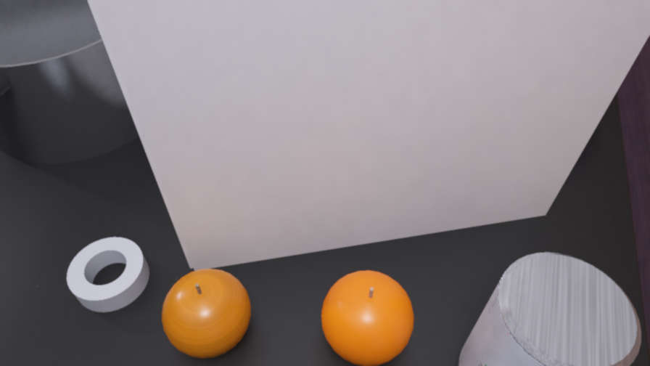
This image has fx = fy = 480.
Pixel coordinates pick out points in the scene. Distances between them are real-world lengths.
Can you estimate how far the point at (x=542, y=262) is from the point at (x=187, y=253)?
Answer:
approximately 0.257 m
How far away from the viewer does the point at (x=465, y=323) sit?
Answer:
approximately 0.370 m
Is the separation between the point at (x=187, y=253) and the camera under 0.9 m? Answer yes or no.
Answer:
yes
